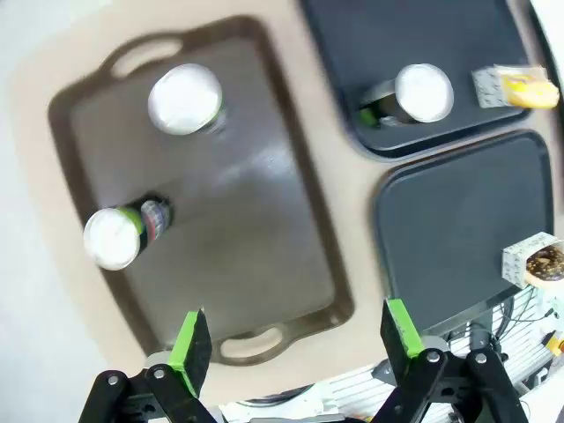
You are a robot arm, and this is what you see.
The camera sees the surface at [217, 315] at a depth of 39.6 centimetres.
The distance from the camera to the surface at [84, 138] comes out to 33.1 centimetres.
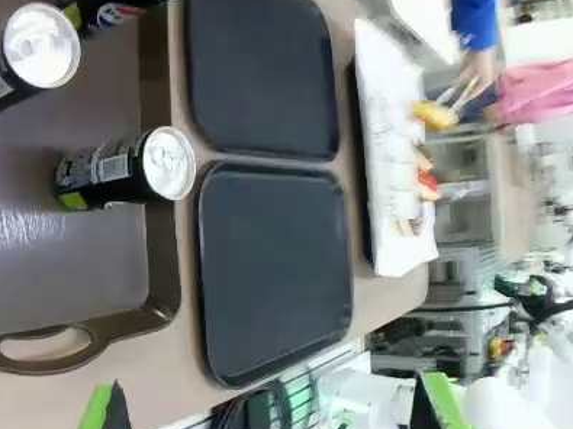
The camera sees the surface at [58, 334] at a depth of 39.8 centimetres.
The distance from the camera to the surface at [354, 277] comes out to 86.5 centimetres.
